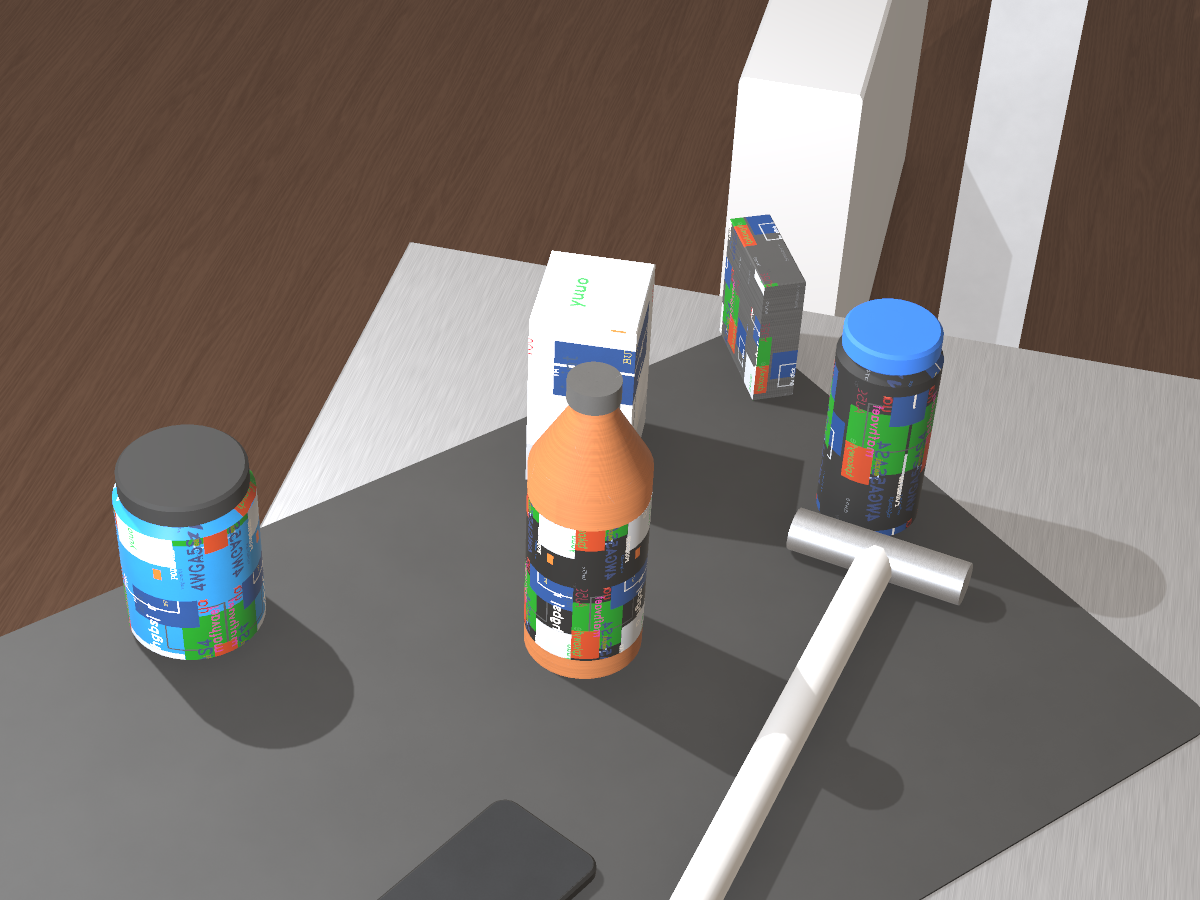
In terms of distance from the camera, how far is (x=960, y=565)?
1.363 m

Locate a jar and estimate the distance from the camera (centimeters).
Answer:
(880, 415), 134.6 centimeters

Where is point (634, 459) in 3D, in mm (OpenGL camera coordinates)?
(19, -5, -1237)

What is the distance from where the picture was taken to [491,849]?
3.969 ft

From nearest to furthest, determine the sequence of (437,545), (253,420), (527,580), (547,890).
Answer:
(547,890), (527,580), (437,545), (253,420)

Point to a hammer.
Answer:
(813, 679)

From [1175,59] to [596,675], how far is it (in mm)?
2549

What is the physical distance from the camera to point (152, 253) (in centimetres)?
309.1

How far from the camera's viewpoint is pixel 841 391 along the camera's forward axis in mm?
1355

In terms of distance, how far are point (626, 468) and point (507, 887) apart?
231mm

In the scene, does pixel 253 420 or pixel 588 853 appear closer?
pixel 588 853

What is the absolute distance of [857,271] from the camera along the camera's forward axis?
2.686m

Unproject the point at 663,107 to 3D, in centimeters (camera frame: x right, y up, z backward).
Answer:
(9.5, 51.3, -341.9)

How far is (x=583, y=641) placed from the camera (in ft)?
4.256

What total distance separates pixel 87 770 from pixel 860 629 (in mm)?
446

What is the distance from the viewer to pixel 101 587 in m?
2.603

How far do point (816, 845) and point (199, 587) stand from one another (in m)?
0.369

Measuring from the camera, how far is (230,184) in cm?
322.2

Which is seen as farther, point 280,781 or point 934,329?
point 934,329
